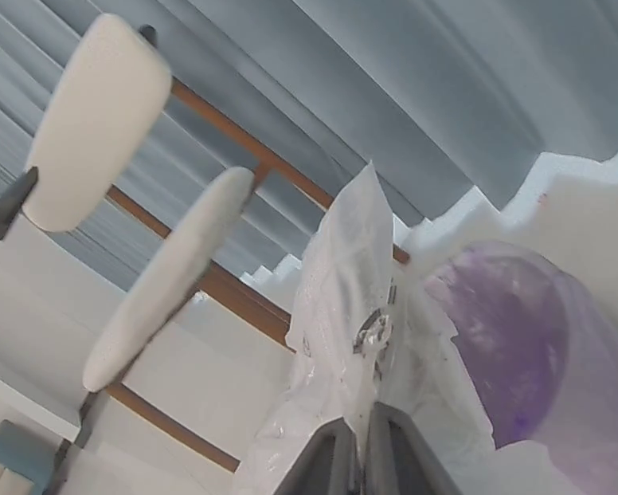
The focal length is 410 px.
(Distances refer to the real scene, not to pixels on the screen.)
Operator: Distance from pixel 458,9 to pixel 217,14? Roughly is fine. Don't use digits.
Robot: forty centimetres
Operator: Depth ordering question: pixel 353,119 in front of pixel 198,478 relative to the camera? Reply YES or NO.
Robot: YES
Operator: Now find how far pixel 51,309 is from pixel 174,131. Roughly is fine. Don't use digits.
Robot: two hundred fifty-three centimetres
